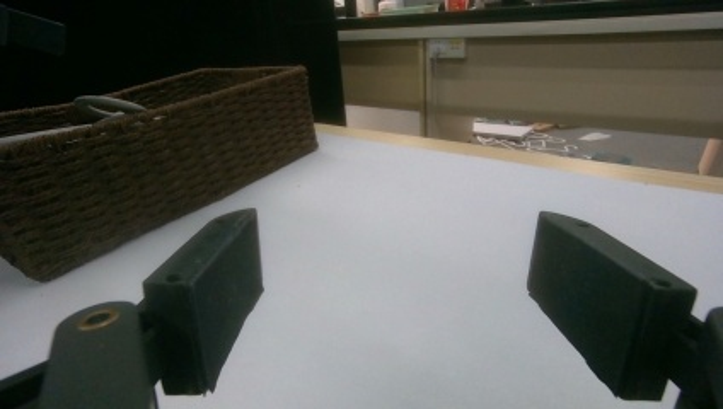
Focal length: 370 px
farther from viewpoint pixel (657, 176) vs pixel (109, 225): pixel (657, 176)
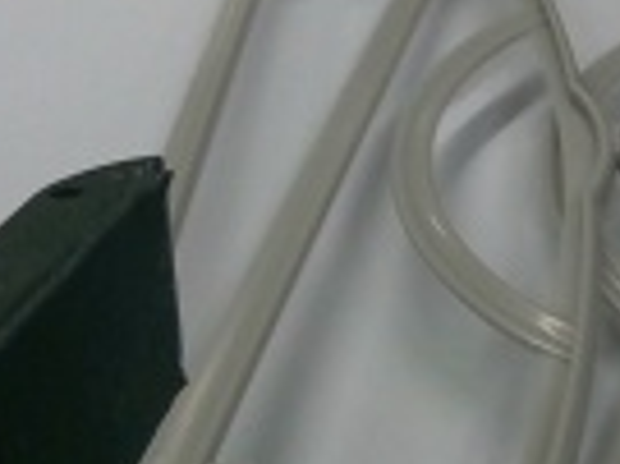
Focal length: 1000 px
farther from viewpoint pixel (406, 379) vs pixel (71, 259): pixel (406, 379)
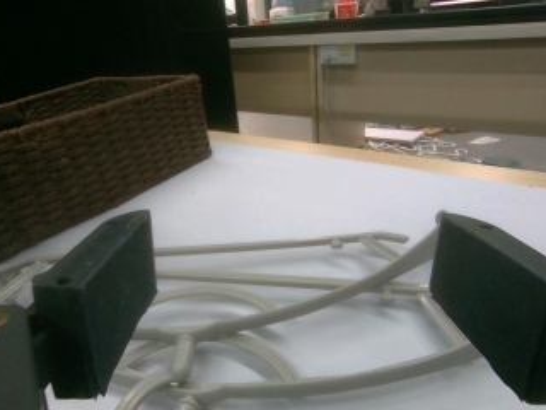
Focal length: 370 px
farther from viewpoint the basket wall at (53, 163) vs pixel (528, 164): pixel (528, 164)
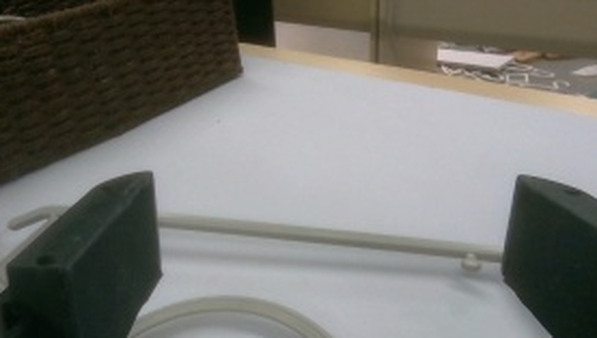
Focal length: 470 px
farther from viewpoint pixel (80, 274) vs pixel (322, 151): pixel (322, 151)
